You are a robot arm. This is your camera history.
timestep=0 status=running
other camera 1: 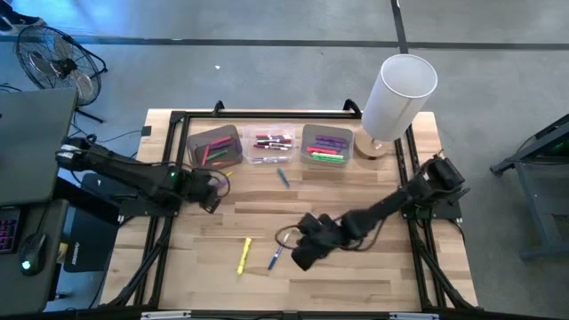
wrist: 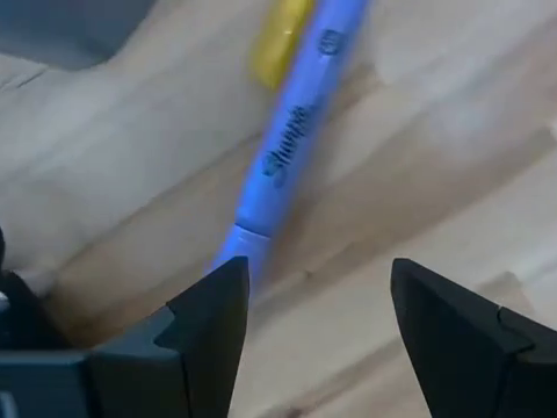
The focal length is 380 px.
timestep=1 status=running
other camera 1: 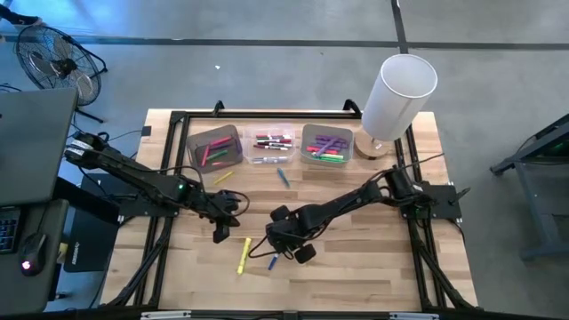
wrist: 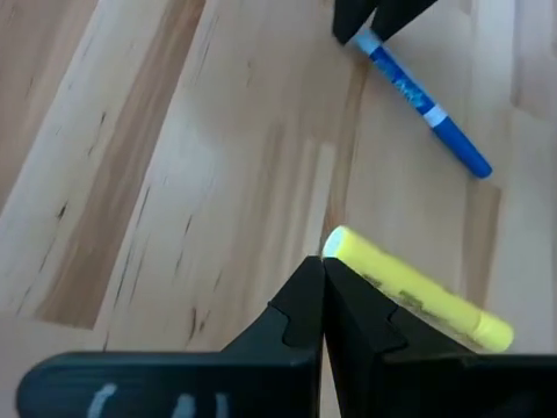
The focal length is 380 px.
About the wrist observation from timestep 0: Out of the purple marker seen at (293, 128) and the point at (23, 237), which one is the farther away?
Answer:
The point at (23, 237)
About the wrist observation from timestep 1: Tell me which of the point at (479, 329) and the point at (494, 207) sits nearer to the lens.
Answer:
The point at (479, 329)
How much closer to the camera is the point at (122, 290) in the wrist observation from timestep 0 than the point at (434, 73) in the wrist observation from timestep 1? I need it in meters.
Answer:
0.090 meters
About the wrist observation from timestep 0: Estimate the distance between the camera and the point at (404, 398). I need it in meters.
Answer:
0.154 meters
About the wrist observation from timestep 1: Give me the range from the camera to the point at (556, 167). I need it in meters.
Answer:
0.270 meters
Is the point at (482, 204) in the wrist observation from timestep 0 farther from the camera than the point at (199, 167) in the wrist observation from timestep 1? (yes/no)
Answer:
No
